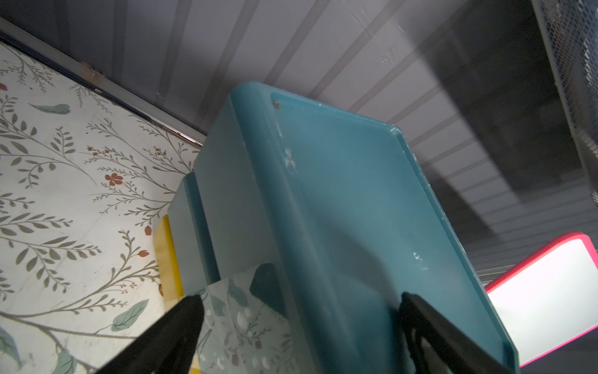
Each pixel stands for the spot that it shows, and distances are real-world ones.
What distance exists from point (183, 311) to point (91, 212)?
0.690ft

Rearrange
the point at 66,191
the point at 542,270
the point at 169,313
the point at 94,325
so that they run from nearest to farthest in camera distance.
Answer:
the point at 169,313
the point at 94,325
the point at 66,191
the point at 542,270

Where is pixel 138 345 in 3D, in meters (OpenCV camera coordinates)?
(-0.049, 0.046, 0.064)

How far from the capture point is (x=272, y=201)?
0.084m

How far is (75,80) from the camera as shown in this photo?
256 mm

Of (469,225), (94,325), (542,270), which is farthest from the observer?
(469,225)

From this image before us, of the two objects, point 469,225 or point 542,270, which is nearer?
point 542,270

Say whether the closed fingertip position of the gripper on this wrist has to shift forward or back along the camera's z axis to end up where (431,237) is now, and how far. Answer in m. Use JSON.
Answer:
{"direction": "forward", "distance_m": 0.066}

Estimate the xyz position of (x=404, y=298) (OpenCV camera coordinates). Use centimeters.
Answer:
(4.7, 4.6, 9.2)

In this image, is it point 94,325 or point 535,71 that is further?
point 535,71

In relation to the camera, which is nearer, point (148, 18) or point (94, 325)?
point (94, 325)

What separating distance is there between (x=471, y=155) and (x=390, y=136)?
24.8 cm

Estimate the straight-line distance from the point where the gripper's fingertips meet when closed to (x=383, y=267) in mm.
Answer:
44

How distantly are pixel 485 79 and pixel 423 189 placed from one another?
7.09 inches

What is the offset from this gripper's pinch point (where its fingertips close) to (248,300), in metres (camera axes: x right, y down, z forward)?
(-0.024, 0.000, 0.004)

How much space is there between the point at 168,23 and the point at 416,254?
325 mm

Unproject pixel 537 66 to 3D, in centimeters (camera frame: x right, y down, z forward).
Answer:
(27.4, -12.8, 23.9)

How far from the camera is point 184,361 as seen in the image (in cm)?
8.2

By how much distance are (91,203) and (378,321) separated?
0.913ft

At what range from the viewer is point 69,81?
0.807 feet

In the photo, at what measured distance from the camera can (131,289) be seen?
206 mm

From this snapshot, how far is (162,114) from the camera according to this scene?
31.8 centimetres

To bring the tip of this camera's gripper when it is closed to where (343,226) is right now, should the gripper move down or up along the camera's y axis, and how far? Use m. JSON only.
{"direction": "up", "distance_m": 0.033}

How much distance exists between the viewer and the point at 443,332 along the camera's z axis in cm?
6.9

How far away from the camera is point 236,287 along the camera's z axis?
10.7cm

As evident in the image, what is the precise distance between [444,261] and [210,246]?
170mm

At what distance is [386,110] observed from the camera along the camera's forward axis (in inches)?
11.70
